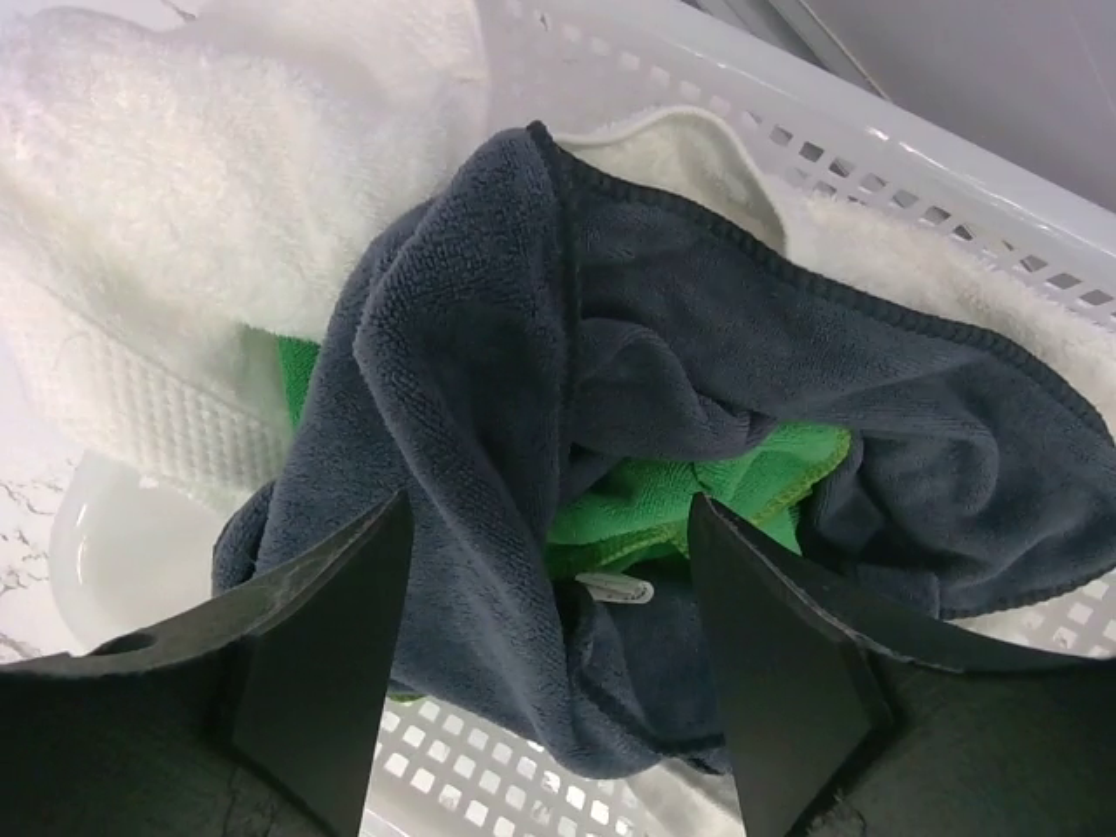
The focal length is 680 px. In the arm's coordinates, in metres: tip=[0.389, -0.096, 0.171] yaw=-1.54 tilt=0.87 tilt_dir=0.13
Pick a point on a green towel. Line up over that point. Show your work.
Green towel: at (630, 522)
Going straight down, the gripper lands at: (571, 489)
Gap right in the picture ≈ 0.018 m
Gap up in the picture ≈ -0.010 m
Picture right, in the arm's axes = (cos(yaw), sin(yaw)) = (cos(-1.54), sin(-1.54)) = (0.031, -1.000)
Picture up, in the arm's axes = (-sin(yaw), cos(yaw)) = (1.000, 0.031)
Move = gap right × picture right + gap up × picture up = 0.018 × (0.031, -1.000) + (-0.010) × (1.000, 0.031) = (-0.009, -0.018) m
New position = tip + move = (0.389, -0.096) + (-0.009, -0.018) = (0.380, -0.114) m
Length of the move = √((-0.009)² + (-0.018)²) = 0.02012 m
Lined up before moving (within 0.02 m)? 0.02012 ≥ 0.02, so no
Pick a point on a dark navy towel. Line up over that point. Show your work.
Dark navy towel: at (555, 321)
Going straight down, the gripper lands at: (571, 489)
Gap right in the picture ≈ 0.001 m
Gap up in the picture ≈ 0.044 m
Picture right, in the arm's axes = (cos(yaw), sin(yaw)) = (cos(-1.54), sin(-1.54)) = (0.031, -1.000)
Picture up, in the arm's axes = (-sin(yaw), cos(yaw)) = (1.000, 0.031)
Move = gap right × picture right + gap up × picture up = 0.001 × (0.031, -1.000) + 0.044 × (1.000, 0.031) = (0.044, 0.000) m
New position = tip + move = (0.389, -0.096) + (0.044, 0.000) = (0.433, -0.096) m
Length of the move = √(0.044² + 0.000²) = 0.044 m
Lined up before moving (within 0.02 m)? 0.044 ≥ 0.02, so no
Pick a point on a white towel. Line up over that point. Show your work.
White towel: at (203, 173)
Going straight down, the gripper lands at: (571, 489)
Gap right in the picture ≈ -0.087 m
Gap up in the picture ≈ 0.084 m
Picture right, in the arm's axes = (cos(yaw), sin(yaw)) = (cos(-1.54), sin(-1.54)) = (0.031, -1.000)
Picture up, in the arm's axes = (-sin(yaw), cos(yaw)) = (1.000, 0.031)
Move = gap right × picture right + gap up × picture up = -0.087 × (0.031, -1.000) + 0.084 × (1.000, 0.031) = (0.081, 0.090) m
New position = tip + move = (0.389, -0.096) + (0.081, 0.090) = (0.470, -0.006) m
Length of the move = √(0.081² + 0.090²) = 0.121 m
Lined up before moving (within 0.02 m)? 0.121 ≥ 0.02, so no
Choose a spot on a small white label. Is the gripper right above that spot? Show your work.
Small white label: at (605, 588)
Going straight down, the gripper lands at: (571, 489)
Gap right in the picture ≈ 0.010 m
Gap up in the picture ≈ -0.031 m
Picture right, in the arm's axes = (cos(yaw), sin(yaw)) = (cos(-1.54), sin(-1.54)) = (0.031, -1.000)
Picture up, in the arm's axes = (-sin(yaw), cos(yaw)) = (1.000, 0.031)
Move = gap right × picture right + gap up × picture up = 0.010 × (0.031, -1.000) + (-0.031) × (1.000, 0.031) = (-0.031, -0.011) m
New position = tip + move = (0.389, -0.096) + (-0.031, -0.011) = (0.358, -0.107) m
Length of the move = √((-0.031)² + (-0.011)²) = 0.033 m
Lined up (within 0.02 m)? 0.033 ≥ 0.02, so no
